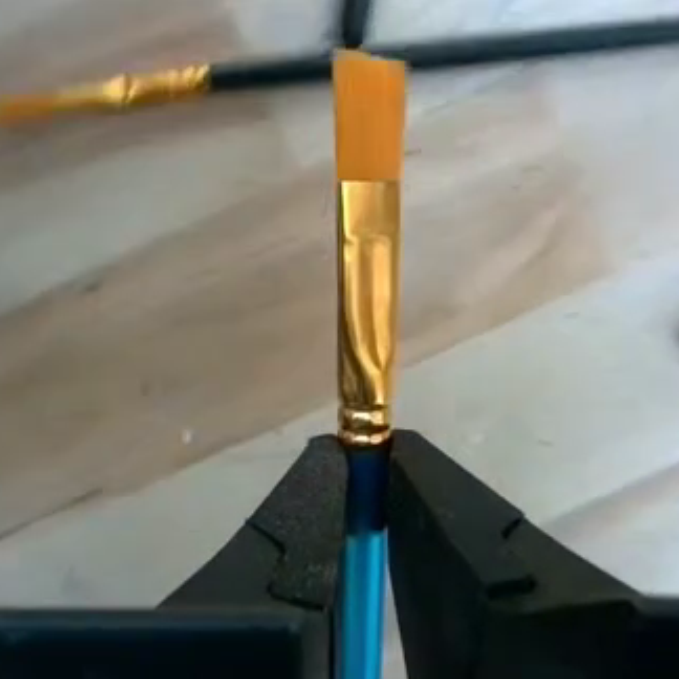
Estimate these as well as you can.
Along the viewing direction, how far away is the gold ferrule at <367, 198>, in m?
Around 0.089 metres.

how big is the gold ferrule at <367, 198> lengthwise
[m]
Around 0.036 metres.

